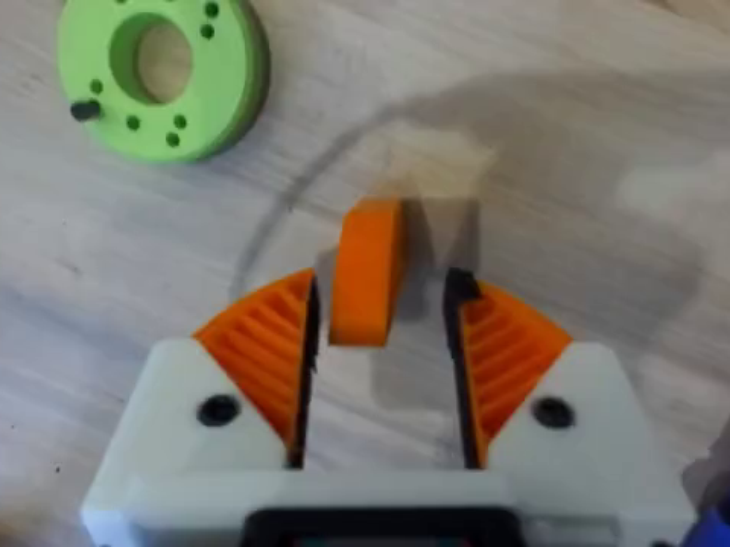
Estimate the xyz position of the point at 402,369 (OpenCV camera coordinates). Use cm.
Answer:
(1.9, 4.8, 27.7)

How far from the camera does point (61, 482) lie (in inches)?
12.70

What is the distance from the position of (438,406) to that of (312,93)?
0.163 m

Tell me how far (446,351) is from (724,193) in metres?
0.141

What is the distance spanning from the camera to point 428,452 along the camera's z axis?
28.7cm

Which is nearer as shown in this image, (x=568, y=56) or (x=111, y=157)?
(x=568, y=56)

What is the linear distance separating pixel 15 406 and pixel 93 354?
0.061m

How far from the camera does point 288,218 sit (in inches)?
10.44

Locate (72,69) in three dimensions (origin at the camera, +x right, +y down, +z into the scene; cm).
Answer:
(-12.7, -8.9, 24.2)

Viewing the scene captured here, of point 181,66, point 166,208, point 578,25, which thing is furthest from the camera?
point 166,208

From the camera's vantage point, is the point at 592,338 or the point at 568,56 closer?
the point at 568,56

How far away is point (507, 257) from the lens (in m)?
0.256

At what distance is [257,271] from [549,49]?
0.166 m

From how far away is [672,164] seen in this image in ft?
0.775

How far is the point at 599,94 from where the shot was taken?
23.3cm

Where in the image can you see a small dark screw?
(81, 111)

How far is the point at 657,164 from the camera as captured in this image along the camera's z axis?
0.237m

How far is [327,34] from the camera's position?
0.242m
